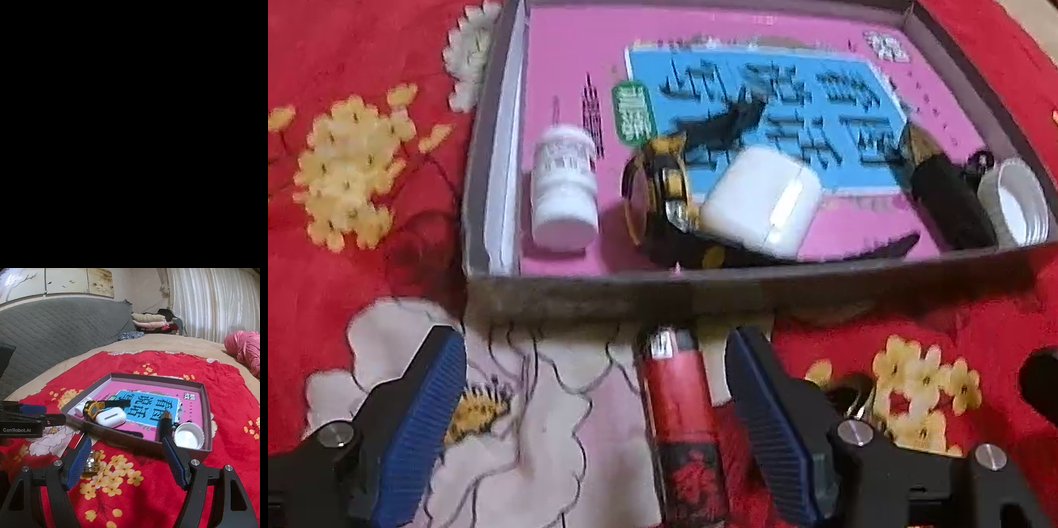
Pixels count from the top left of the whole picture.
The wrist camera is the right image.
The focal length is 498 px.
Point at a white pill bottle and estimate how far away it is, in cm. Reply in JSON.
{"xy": [565, 189], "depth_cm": 18.7}
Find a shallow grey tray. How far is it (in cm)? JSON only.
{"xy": [571, 290], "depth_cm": 16.4}
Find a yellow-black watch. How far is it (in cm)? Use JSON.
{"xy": [670, 196], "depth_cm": 16.8}
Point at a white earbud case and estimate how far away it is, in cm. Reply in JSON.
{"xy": [758, 205], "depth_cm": 19.0}
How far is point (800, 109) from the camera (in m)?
0.256
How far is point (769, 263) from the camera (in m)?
0.171
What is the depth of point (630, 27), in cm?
29.9
